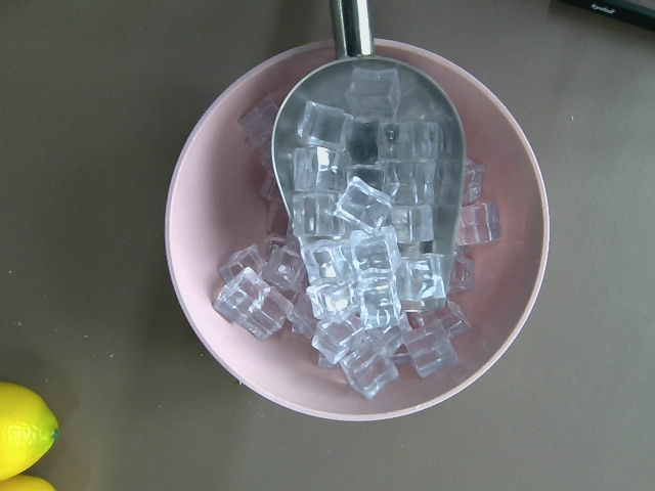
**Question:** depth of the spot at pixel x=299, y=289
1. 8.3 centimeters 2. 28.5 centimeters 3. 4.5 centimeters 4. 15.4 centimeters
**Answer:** 2. 28.5 centimeters

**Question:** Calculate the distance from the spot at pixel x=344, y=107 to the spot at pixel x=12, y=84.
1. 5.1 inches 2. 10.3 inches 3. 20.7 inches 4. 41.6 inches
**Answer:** 2. 10.3 inches

